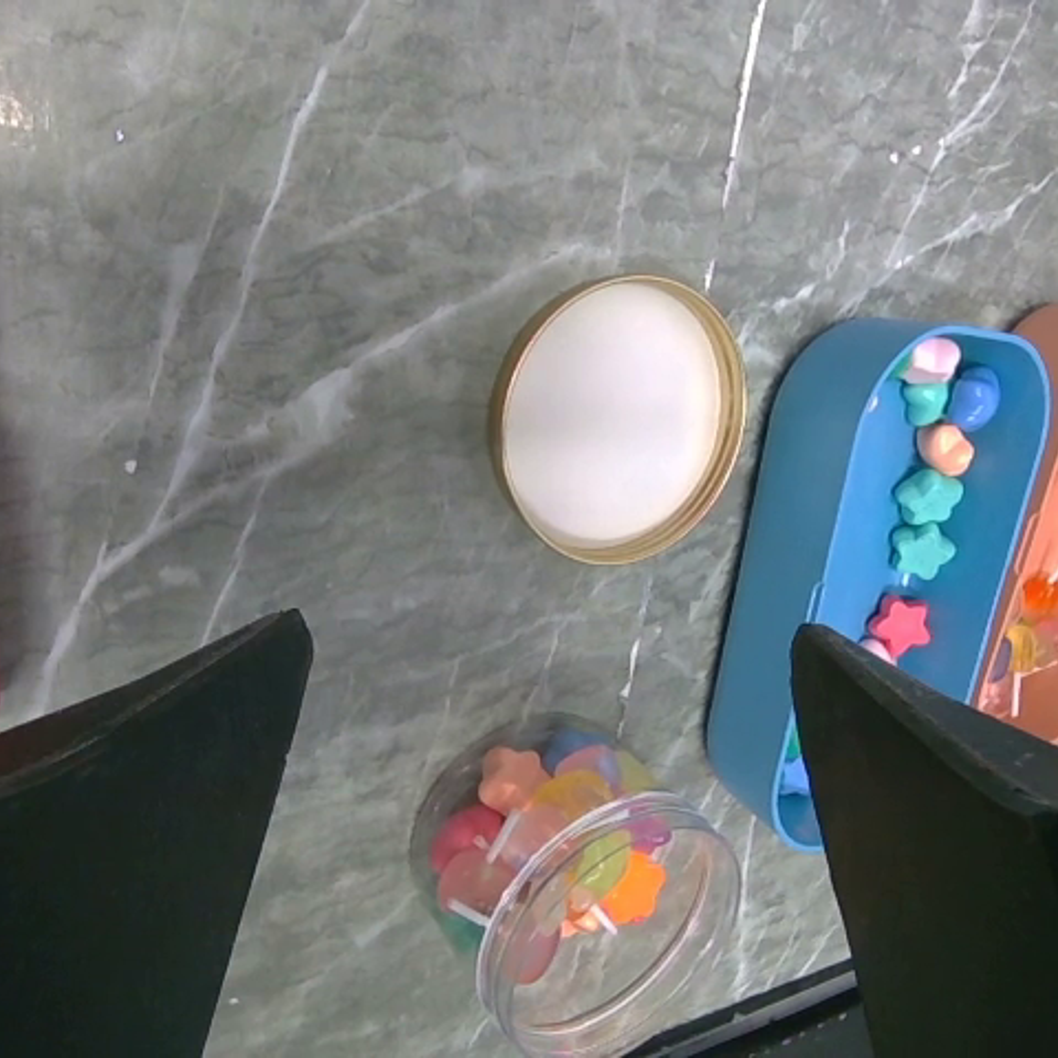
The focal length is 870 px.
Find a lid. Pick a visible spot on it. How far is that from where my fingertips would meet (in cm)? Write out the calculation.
Where the fingertips would meet: at (544, 637), depth ≈ 14.9 cm
Lid: at (618, 395), depth ≈ 25.6 cm
Ahead = object depth − fingertip depth = 25.6 − 14.9 = 10.7 cm
Right of the fingertips ≈ 1.8 cm
Down from the fingertips ≈ -5.9 cm
Straight-line distance = √(ahead² + right² + down²) = √(10.7² + 1.8² + (-5.9)²) = 12.4 cm
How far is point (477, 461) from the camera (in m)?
0.24
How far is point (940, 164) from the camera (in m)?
0.30
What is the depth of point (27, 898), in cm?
7.5
